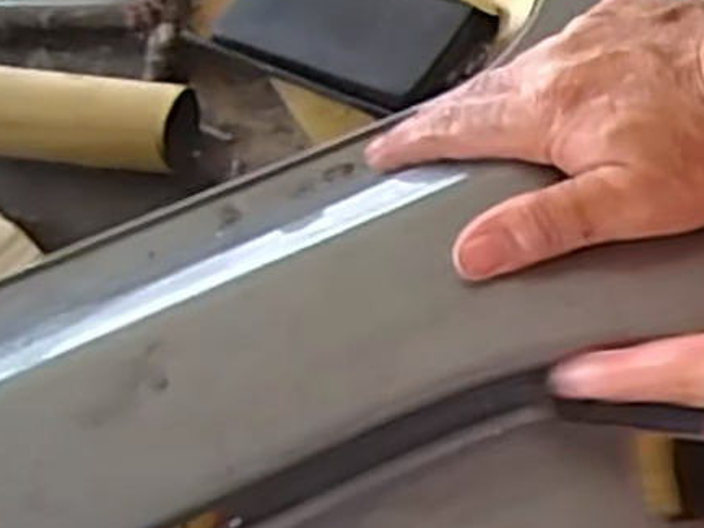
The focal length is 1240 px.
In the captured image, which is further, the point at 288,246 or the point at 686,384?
the point at 288,246

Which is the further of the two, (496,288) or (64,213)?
(64,213)

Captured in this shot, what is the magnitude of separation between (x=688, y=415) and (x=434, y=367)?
0.086 metres

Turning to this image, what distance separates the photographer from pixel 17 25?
2.245 ft

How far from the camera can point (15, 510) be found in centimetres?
42.1

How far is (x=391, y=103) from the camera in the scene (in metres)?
0.607

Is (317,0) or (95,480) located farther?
(317,0)

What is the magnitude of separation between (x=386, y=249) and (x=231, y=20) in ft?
0.864

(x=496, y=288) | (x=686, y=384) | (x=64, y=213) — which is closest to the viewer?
(x=686, y=384)

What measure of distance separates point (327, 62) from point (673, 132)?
271 mm

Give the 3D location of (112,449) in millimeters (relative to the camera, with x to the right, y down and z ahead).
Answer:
(-75, 59, 422)

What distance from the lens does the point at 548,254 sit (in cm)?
42.2

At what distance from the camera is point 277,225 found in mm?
473

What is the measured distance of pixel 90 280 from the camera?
21.20 inches

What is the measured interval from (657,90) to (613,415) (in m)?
0.112

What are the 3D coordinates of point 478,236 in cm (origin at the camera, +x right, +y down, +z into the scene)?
(4.3, -0.9, 42.1)

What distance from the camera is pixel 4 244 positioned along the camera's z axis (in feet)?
2.054

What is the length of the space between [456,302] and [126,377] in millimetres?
111

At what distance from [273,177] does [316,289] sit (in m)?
0.130

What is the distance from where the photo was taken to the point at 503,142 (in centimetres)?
44.7

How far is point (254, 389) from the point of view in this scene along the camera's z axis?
1.383 ft

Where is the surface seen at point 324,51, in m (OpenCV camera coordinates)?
(-0.014, -0.110, 0.642)

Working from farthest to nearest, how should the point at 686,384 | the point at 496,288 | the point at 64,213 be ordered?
1. the point at 64,213
2. the point at 496,288
3. the point at 686,384
